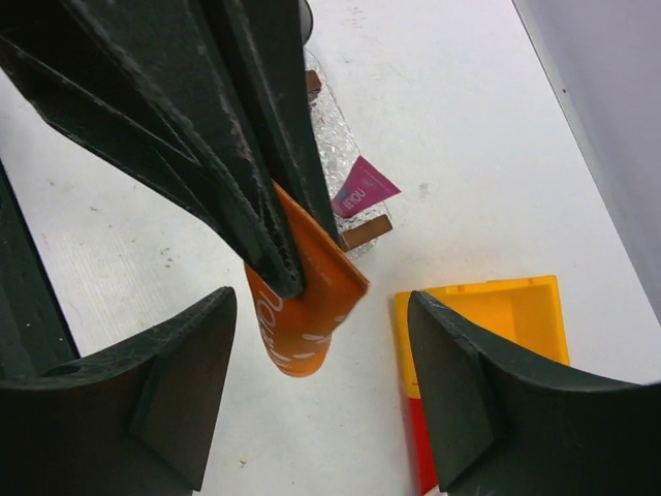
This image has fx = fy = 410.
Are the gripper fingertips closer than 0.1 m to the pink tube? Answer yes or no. No
